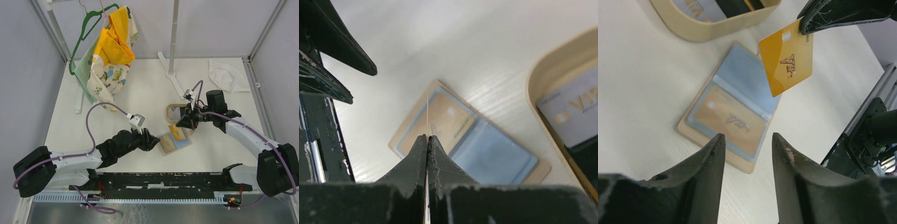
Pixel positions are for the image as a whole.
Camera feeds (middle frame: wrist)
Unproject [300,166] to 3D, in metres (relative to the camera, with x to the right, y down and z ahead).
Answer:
(-0.233, 0.086, 0.360)

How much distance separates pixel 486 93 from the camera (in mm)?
270

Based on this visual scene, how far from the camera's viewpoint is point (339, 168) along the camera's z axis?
1.091 ft

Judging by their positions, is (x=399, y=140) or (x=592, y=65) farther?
(x=399, y=140)

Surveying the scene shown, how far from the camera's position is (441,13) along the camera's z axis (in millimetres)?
313

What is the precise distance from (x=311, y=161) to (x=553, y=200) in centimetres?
39.5

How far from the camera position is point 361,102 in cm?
33.9

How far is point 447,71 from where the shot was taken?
0.965ft

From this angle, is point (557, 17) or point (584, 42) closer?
point (584, 42)

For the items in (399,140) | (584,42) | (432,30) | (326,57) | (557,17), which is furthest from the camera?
(326,57)

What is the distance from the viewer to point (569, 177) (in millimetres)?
225

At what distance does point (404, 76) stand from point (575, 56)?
19.6 centimetres

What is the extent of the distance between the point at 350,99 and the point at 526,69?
178 millimetres

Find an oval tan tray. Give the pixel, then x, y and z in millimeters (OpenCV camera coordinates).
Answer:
(552, 62), at (93, -45, 225)

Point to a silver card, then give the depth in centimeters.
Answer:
(596, 101), 21.6 centimeters

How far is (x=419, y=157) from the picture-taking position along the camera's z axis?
0.10 metres

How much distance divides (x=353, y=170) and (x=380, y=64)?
6.06 inches

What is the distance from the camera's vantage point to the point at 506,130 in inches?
10.02

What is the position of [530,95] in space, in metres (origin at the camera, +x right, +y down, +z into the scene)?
(0.070, -0.014, 0.215)
